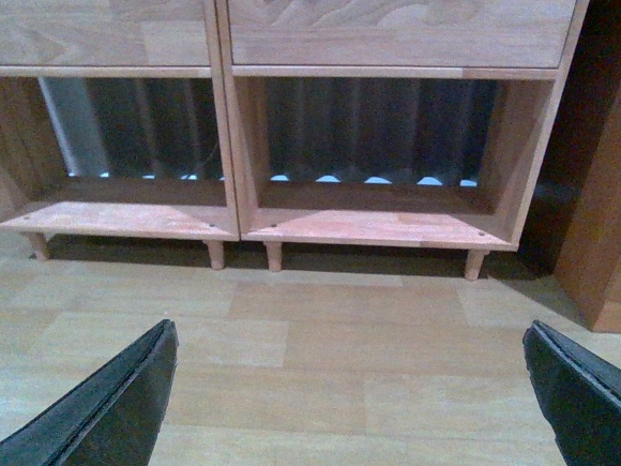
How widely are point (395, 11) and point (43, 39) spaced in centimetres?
63.1

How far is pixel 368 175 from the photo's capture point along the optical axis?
1210mm

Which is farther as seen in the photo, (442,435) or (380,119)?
(380,119)

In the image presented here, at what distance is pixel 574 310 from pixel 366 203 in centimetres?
52.2

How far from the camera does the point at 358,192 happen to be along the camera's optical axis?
113.2 cm

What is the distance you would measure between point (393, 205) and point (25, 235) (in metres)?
0.942

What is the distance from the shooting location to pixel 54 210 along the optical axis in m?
1.074

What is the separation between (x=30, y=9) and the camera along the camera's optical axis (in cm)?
75.5

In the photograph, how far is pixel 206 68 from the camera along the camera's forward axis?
778 mm

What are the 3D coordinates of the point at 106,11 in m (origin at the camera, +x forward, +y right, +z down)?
(0.747, -0.356, -0.388)

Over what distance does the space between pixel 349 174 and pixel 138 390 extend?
1157mm

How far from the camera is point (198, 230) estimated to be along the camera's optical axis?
99.8cm

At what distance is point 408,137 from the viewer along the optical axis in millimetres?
1148

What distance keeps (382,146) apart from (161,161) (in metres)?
0.627

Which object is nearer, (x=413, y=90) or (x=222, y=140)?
(x=222, y=140)

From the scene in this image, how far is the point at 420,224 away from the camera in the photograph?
101.3 centimetres

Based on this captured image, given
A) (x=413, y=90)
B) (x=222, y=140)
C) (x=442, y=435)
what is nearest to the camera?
(x=442, y=435)

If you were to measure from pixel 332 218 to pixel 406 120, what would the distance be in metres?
0.338

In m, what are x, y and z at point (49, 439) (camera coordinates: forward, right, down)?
(0.064, -0.040, 0.031)

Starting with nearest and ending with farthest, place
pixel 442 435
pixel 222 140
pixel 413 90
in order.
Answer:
pixel 442 435
pixel 222 140
pixel 413 90

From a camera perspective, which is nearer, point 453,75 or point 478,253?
point 453,75

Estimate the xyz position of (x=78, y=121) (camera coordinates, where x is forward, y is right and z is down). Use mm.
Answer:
(1171, -637, -306)

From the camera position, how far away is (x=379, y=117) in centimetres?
112.6
